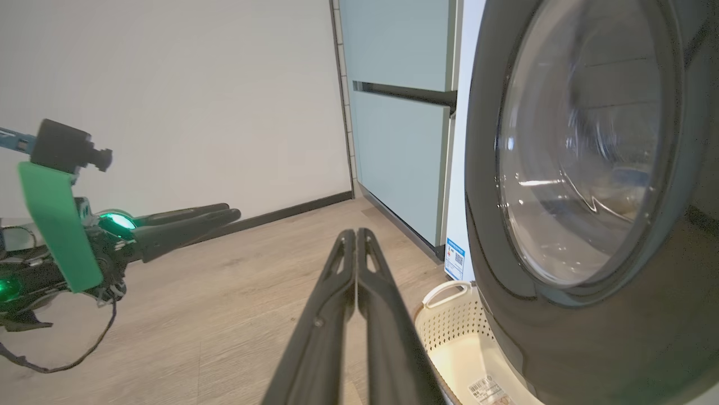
The camera depth at the spot at column 256, row 77 is 36 in.
Seen from the camera, the spot at column 163, row 117 lies at a depth of 34 in.
From the spot at column 332, row 76 to the spot at column 256, row 77 it is 10 in.
The distance from the camera to the spot at column 181, row 59 is 32 in.
